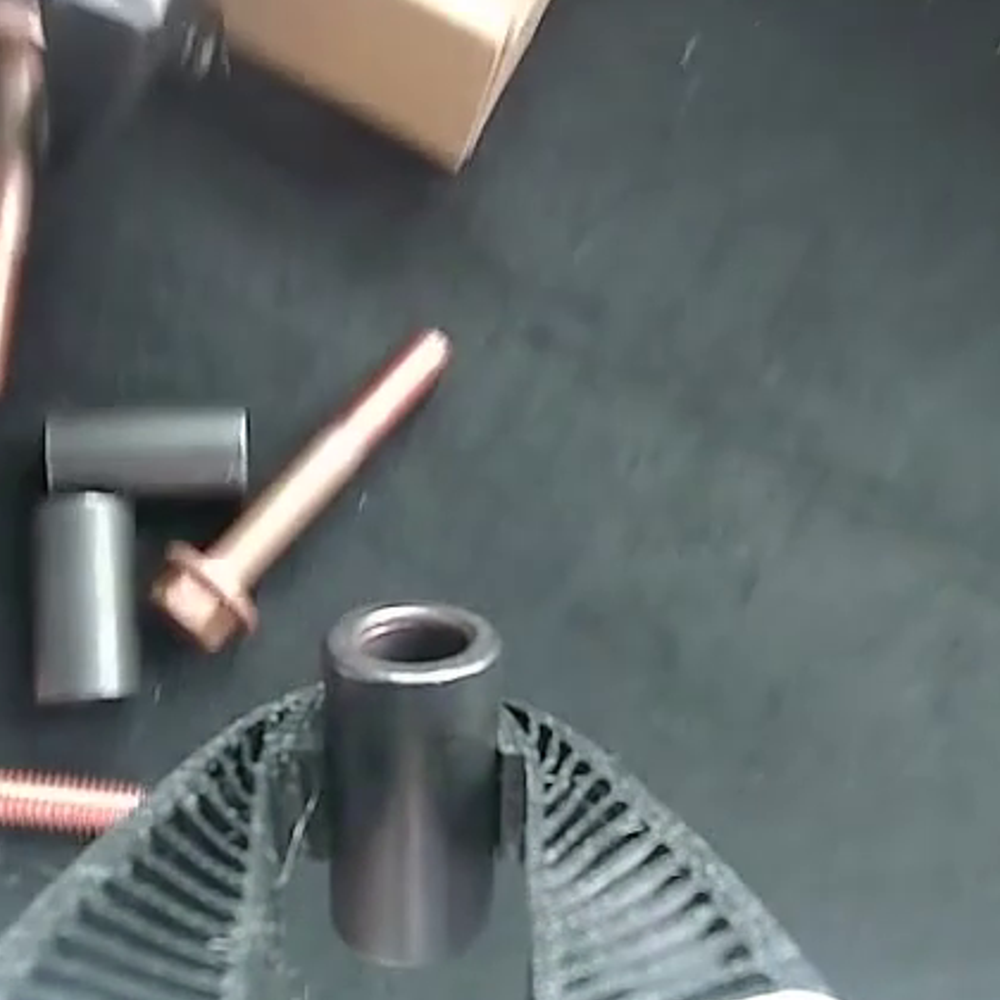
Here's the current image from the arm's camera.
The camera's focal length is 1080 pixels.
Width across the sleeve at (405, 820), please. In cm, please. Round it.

2

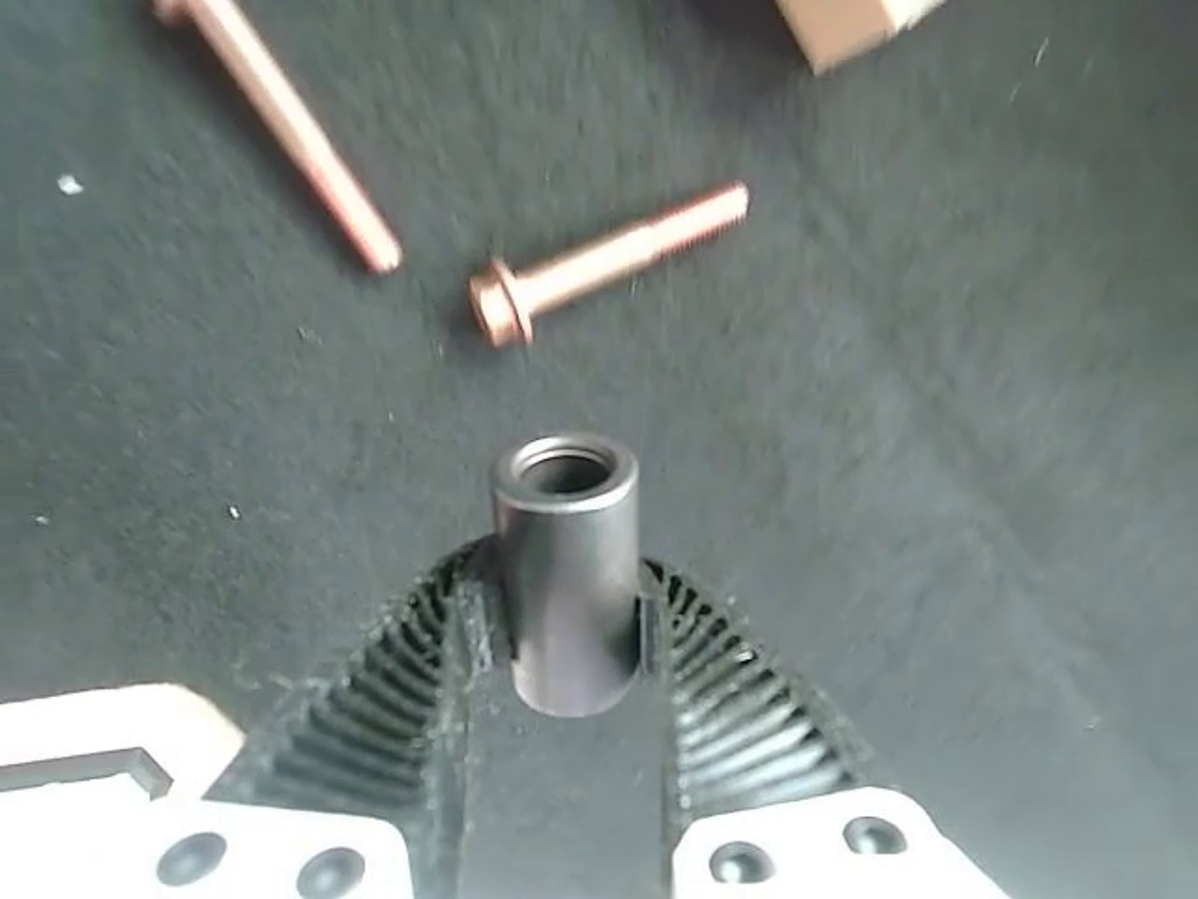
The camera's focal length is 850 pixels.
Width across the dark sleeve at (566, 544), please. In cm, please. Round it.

2

